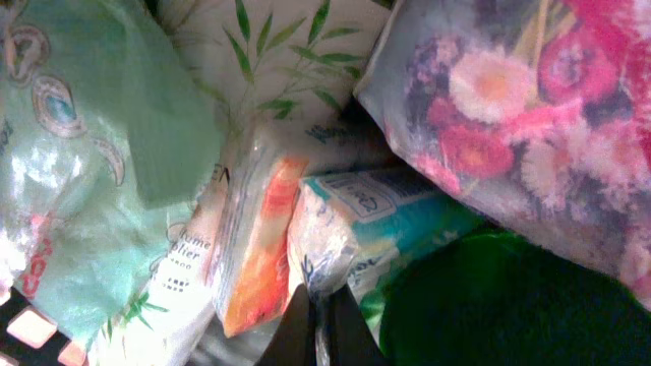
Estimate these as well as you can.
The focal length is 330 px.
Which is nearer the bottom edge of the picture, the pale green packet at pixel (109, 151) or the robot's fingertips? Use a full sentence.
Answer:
The robot's fingertips are nearer the bottom of the picture than the pale green packet at pixel (109, 151).
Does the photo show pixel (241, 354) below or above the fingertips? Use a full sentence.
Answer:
In the photo, pixel (241, 354) is below the fingertips.
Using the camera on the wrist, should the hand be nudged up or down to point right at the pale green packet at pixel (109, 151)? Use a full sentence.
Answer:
In the gripper's camera frame, the direction toward the pale green packet at pixel (109, 151) is up.
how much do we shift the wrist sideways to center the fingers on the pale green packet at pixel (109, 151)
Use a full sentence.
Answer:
Relative to the jaws, the side-to-side position of the pale green packet at pixel (109, 151) is 2 inches left.
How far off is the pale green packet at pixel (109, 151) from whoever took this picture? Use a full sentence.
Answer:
The depth at the pale green packet at pixel (109, 151) is 3 inches.
